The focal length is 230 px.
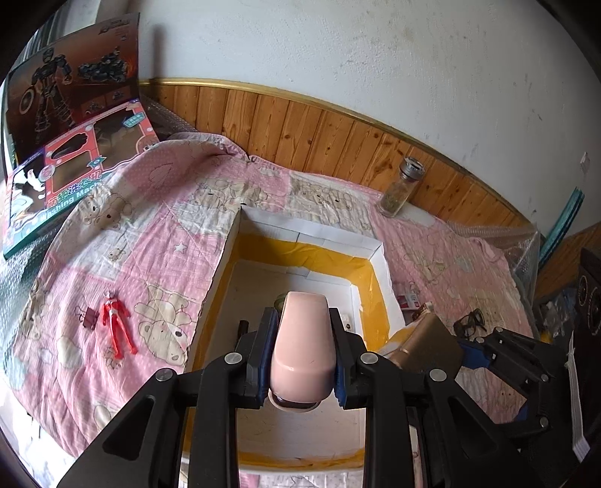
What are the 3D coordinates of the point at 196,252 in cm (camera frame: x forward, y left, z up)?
(38.3, 18.5, 0.4)

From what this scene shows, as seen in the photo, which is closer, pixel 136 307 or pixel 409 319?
pixel 136 307

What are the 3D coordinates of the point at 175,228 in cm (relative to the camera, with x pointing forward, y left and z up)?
(40.5, 24.6, 5.2)

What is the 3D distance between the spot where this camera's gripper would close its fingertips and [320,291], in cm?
27.3

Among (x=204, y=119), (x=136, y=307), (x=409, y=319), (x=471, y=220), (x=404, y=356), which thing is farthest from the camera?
(x=471, y=220)

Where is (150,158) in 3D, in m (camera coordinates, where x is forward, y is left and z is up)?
(0.384, 0.318, 0.203)

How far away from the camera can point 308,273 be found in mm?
402

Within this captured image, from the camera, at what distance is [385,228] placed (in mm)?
599

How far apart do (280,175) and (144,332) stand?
52.5cm

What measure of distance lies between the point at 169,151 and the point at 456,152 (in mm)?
799

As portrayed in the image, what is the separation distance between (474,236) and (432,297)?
50.9 cm

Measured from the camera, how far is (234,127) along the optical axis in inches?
23.14

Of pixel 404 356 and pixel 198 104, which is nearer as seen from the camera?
pixel 404 356

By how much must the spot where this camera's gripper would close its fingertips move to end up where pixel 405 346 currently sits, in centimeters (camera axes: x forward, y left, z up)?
(-2.0, -5.8, -1.6)

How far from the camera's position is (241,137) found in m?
0.61

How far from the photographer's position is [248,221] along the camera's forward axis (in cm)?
32.4

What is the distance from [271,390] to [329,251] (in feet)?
0.97

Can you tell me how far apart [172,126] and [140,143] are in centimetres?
20.2

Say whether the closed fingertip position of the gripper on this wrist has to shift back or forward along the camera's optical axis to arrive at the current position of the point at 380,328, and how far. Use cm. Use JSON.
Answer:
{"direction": "forward", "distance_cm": 16.4}

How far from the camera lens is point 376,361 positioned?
7.6 cm

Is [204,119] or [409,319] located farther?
[204,119]

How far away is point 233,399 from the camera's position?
63 mm

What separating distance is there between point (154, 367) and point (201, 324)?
0.13 m

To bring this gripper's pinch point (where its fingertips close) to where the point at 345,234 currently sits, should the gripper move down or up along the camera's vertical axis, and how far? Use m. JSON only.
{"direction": "up", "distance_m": 0.065}

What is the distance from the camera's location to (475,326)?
439 millimetres

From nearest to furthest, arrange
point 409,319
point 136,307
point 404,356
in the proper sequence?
point 404,356 < point 136,307 < point 409,319

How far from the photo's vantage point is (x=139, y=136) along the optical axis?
15.96 inches
